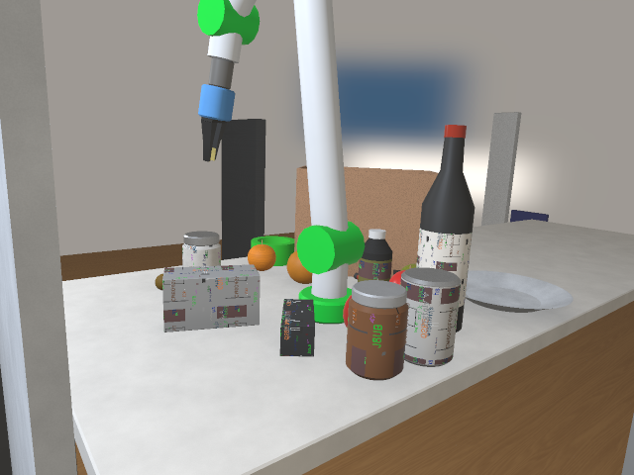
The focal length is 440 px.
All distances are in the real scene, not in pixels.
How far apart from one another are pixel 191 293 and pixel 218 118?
34.0 cm

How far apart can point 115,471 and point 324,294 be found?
377mm

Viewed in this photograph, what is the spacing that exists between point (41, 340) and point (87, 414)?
0.23 meters

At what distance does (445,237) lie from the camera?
0.62 metres

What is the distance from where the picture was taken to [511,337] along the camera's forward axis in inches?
25.13

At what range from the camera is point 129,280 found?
2.763 feet

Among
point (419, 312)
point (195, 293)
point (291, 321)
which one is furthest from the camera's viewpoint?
point (195, 293)

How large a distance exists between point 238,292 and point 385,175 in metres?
0.40

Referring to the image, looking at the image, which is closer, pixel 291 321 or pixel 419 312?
pixel 419 312

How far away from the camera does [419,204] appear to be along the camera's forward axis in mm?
881

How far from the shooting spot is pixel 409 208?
0.88m

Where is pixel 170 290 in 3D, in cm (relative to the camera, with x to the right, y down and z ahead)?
(-20.0, 7.3, 60.7)

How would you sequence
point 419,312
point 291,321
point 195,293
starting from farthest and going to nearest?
point 195,293 > point 291,321 > point 419,312

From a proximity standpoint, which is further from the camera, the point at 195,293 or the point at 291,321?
the point at 195,293

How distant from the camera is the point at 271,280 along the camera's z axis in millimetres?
875

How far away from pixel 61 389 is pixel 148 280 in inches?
24.48

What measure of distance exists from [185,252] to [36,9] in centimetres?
53.6

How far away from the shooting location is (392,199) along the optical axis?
88.3cm

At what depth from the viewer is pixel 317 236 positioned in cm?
65.0

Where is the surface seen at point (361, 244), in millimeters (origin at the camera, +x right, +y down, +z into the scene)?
(69, 12, 687)

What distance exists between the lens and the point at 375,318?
0.49 m

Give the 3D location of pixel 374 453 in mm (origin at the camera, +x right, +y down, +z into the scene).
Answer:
(234, 869, 1761)
